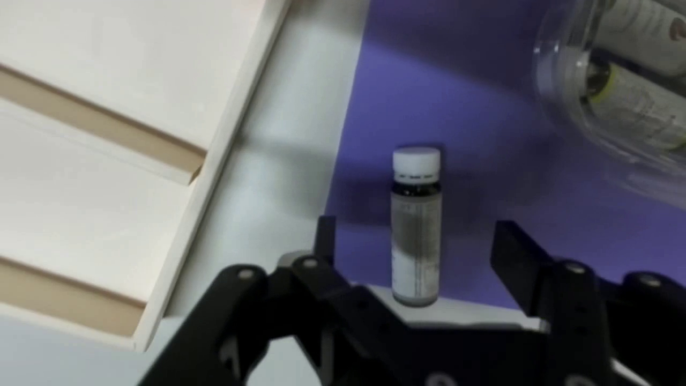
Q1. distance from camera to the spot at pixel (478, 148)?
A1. 20.5 centimetres

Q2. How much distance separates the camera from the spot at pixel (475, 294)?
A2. 23.3 centimetres

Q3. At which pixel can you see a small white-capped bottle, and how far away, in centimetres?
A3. (416, 236), 19.7 centimetres

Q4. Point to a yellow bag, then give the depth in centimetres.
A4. I can't see the yellow bag here.

